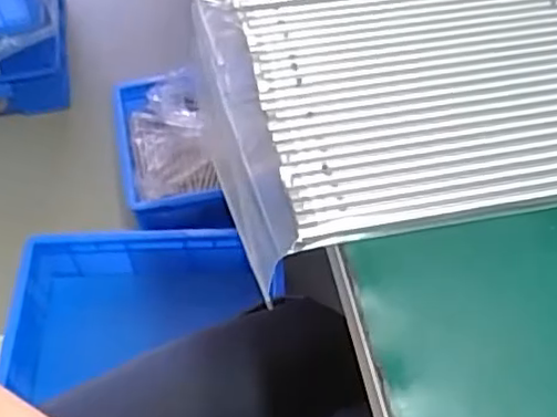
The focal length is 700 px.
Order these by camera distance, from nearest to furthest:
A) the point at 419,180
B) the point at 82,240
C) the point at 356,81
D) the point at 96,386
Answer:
the point at 419,180 → the point at 356,81 → the point at 96,386 → the point at 82,240

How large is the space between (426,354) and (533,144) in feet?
0.473

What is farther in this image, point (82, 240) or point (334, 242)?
point (82, 240)

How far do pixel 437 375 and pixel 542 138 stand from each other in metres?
0.157

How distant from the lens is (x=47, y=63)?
1319 millimetres

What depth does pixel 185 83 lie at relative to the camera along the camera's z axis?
4.143 feet

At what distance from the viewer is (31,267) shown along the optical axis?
3.661 ft

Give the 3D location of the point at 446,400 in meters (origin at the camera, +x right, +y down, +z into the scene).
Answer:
(0.072, 0.083, 0.299)

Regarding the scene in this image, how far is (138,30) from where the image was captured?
5.940ft

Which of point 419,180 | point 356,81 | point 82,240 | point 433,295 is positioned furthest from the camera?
point 82,240

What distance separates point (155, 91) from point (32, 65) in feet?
0.773

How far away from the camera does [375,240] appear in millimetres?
351

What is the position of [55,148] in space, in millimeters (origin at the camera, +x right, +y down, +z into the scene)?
(-502, -134, 1609)

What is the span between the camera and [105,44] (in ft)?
6.050

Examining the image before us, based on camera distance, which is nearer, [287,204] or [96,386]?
[287,204]

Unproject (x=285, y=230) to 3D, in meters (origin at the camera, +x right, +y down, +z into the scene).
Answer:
(0.003, 0.011, 0.352)

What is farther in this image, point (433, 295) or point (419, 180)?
point (419, 180)

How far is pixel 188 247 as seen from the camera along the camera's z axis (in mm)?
1141

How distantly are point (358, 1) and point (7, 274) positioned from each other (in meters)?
1.329

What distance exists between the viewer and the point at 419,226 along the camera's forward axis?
0.355 m

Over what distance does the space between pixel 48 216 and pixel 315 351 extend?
1.215 metres

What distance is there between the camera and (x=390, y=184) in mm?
366

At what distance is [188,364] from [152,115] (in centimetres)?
80.9
